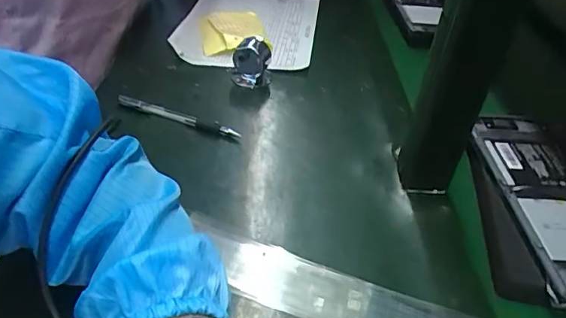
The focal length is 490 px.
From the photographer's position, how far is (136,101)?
0.588 meters

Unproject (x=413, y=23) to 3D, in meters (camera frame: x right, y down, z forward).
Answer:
(0.222, -0.230, 0.841)

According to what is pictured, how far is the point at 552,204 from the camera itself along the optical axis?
46.4 cm

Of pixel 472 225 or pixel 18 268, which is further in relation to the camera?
pixel 472 225

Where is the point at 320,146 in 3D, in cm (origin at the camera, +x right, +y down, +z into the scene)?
(4.2, -1.4, 55.1)

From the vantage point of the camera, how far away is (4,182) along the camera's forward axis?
0.297 metres

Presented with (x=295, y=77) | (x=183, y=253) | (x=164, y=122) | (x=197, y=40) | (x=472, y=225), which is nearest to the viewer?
(x=183, y=253)

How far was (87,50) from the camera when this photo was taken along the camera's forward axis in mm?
927

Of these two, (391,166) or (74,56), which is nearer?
(391,166)

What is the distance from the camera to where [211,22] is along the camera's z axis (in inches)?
31.52

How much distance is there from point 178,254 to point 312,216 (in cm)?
19.5

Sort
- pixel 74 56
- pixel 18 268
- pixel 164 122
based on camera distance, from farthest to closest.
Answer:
pixel 74 56 → pixel 164 122 → pixel 18 268

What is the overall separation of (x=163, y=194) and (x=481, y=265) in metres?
0.262

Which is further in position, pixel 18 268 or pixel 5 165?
pixel 18 268

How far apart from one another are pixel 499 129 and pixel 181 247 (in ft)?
1.392

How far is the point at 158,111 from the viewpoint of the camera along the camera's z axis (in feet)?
1.888

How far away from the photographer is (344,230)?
44.7 centimetres

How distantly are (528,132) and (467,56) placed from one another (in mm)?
383

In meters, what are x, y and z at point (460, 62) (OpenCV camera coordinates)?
(0.330, -0.180, 0.922)

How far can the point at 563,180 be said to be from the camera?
502mm

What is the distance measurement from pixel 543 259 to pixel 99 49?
0.807 metres

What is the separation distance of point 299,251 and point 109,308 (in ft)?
0.590

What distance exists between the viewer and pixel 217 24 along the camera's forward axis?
0.787m
